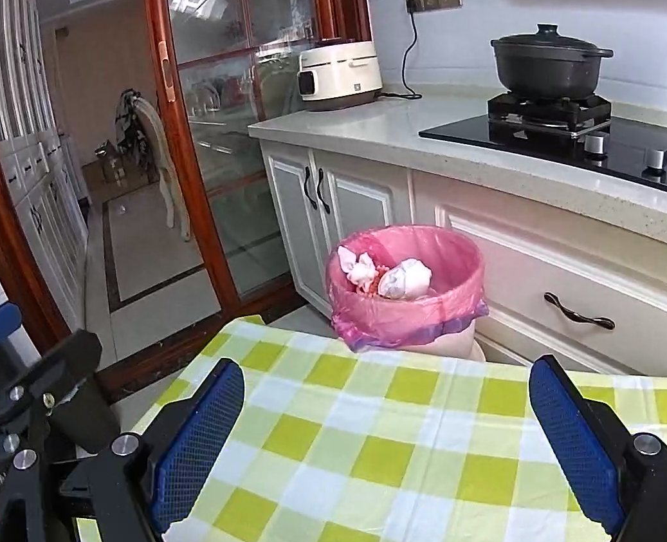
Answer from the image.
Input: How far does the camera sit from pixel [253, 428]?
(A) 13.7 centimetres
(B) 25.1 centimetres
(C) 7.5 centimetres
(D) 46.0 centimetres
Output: D
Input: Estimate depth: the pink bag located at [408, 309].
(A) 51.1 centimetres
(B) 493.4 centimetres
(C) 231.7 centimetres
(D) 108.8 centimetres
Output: A
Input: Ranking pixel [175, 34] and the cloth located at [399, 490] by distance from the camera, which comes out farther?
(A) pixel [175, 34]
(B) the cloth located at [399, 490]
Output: A
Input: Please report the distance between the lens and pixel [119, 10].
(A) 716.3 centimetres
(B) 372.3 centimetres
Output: B
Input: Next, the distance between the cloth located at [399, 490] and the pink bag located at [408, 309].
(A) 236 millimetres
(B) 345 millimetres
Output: A
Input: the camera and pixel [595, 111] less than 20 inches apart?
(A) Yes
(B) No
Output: B
